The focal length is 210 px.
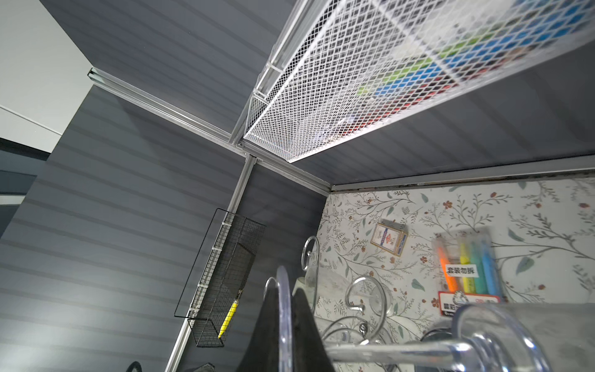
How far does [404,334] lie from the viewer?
0.445m

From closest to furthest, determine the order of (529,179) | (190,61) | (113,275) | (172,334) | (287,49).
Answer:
(287,49)
(529,179)
(190,61)
(113,275)
(172,334)

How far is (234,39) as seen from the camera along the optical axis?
35.5cm

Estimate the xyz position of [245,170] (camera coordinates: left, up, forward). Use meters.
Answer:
(0.164, 0.043, 0.839)

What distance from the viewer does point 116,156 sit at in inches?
27.26

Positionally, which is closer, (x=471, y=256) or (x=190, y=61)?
(x=471, y=256)

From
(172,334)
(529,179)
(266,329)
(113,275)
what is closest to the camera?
(266,329)

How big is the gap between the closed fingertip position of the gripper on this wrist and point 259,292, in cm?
83.4

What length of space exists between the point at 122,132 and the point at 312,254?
2.660 ft

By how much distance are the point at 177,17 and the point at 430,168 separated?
2.048ft

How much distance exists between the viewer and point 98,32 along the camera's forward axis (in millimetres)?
474

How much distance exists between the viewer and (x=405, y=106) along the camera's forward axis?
0.597 ft

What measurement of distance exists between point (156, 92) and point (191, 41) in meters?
0.380

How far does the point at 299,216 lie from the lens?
93.0 centimetres

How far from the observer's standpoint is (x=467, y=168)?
475 mm

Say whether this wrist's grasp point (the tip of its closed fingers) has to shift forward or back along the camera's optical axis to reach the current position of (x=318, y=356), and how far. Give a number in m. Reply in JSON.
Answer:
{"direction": "back", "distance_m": 0.034}

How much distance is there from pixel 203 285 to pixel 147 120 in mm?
582

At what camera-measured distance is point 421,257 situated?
474mm

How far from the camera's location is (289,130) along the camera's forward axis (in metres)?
0.331

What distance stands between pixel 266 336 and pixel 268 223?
0.819m

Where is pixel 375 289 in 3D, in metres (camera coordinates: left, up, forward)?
(-0.234, -0.265, 0.547)

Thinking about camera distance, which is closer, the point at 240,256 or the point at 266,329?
the point at 266,329

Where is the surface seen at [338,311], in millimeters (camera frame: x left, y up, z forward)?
(-159, -372, 634)

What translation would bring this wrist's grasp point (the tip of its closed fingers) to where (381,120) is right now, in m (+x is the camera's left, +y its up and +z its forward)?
(-0.095, 0.107, 0.111)

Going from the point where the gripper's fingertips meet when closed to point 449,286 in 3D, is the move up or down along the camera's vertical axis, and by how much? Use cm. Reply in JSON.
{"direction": "down", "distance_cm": 13.6}

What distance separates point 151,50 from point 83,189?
0.482m
